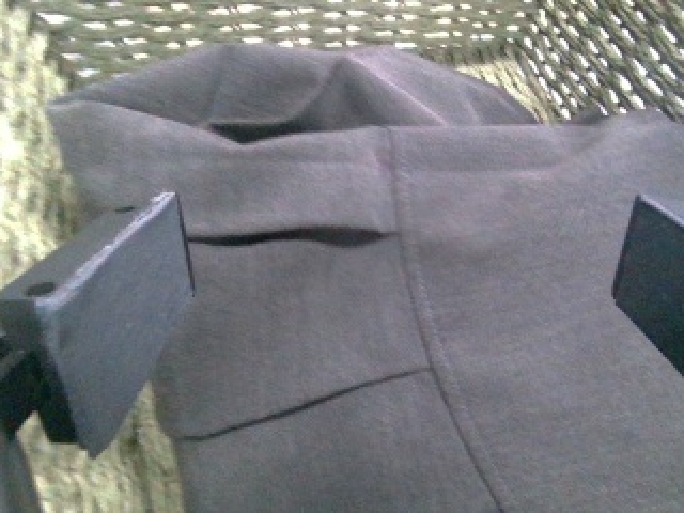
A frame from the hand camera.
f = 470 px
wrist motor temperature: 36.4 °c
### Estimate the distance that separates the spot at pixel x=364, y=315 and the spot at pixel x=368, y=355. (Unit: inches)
Around 0.5 inches.

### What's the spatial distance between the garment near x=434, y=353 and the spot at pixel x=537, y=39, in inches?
It's about 8.3 inches.

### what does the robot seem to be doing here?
it looks like it's about to pick up a piece of clothing from a woven basket.

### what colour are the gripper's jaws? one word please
black

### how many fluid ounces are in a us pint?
16 fluid ounces

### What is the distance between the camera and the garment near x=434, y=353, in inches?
Approximately 6.3 inches.

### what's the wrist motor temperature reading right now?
36.4 °c

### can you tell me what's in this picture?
a dark grey piece of clothing with seams and slits sits in a woven basket, with two dark gripper jaws on either side of the view.

